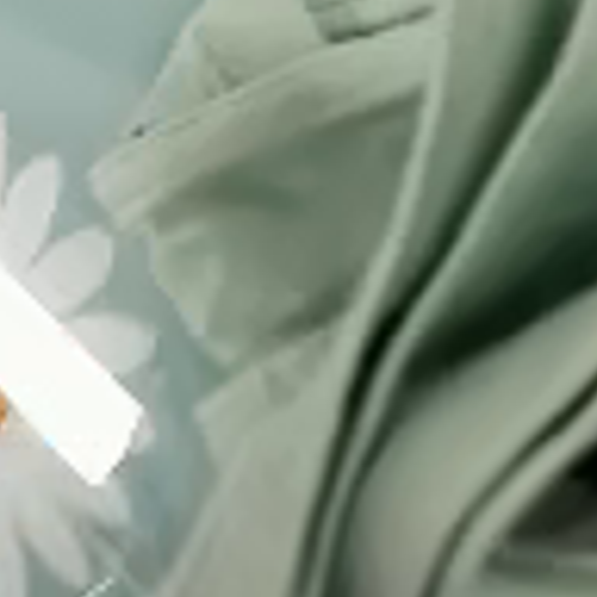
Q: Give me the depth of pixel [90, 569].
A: 34.5 cm
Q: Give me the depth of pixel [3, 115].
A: 33.9 cm
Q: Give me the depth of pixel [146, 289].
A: 32.2 cm
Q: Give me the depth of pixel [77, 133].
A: 32.6 cm
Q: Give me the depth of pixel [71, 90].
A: 32.6 cm
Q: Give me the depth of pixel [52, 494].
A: 34.8 cm
